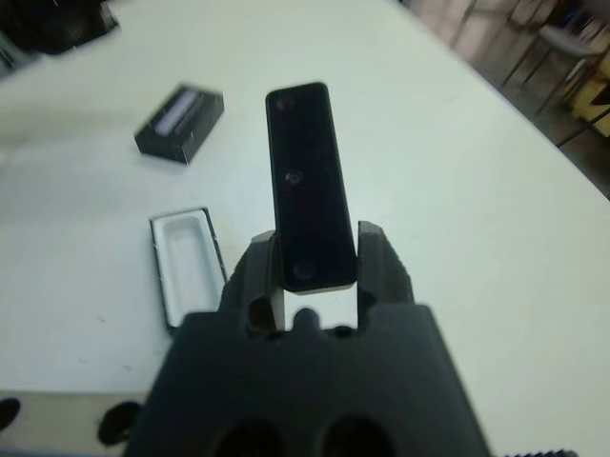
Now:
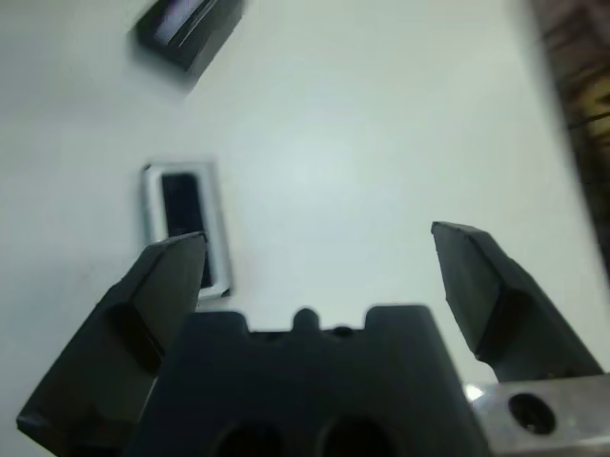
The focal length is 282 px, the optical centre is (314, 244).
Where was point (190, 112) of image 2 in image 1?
[189, 179]
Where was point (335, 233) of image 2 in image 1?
hidden
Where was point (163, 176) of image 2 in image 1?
[167, 225]
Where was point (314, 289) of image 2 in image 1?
[318, 306]
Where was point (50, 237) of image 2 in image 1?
[77, 291]
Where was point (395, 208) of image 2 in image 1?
[386, 221]
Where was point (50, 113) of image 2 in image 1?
[79, 199]
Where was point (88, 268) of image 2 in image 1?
[107, 313]
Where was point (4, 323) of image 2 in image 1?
[34, 369]
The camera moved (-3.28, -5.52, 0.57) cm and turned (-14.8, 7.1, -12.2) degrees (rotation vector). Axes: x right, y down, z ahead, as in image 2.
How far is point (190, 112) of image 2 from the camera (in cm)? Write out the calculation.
Match in image 1: (189, 179)
Lens distortion: small
Without the rotation = (189, 179) rotated by (14.8, -7.1, 12.2) degrees = (155, 53)
Shift in y = 53 - 112 = -59 px
Pixels from centre = 53 - 244 = -191 px
Depth = (focal length * move down - pixels from centre * move ahead) / shift = (282 * (-5.52) - (-191) * 0.57) / (-59) = (-1556.64 - (-108.87)) / (-59) = -1447.77 / (-59) = 24.5 cm
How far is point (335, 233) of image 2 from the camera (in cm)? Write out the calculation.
Match in image 1: hidden, so can't triangulate
Depth ~ 27.5 cm
